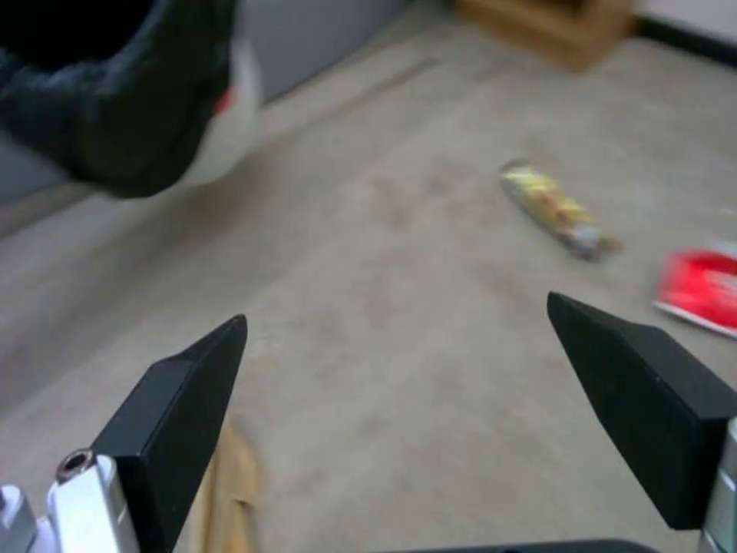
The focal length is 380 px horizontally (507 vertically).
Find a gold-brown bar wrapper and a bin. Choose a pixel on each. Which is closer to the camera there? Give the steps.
Gold-brown bar wrapper: pixel (556, 207), depth ≈ 64.9 cm
Bin: pixel (115, 100), depth ≈ 36.8 cm
Compare the depths: 36.8 < 64.9
Closer to the camera: bin
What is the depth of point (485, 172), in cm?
73.5
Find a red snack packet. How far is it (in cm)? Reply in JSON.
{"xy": [702, 289], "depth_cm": 52.7}
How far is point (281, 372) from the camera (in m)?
0.500
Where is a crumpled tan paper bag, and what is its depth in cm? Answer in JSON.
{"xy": [226, 485], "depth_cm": 41.8}
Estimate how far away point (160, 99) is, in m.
0.396
